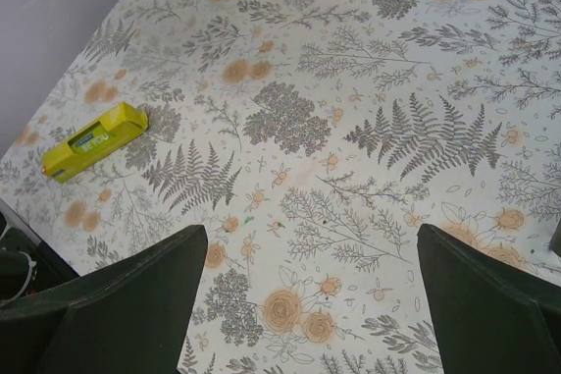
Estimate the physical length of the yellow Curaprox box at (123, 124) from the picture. around 16.6 cm
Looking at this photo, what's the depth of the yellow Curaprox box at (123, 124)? around 52.8 cm
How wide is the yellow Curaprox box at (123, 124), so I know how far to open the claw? around 4.9 cm
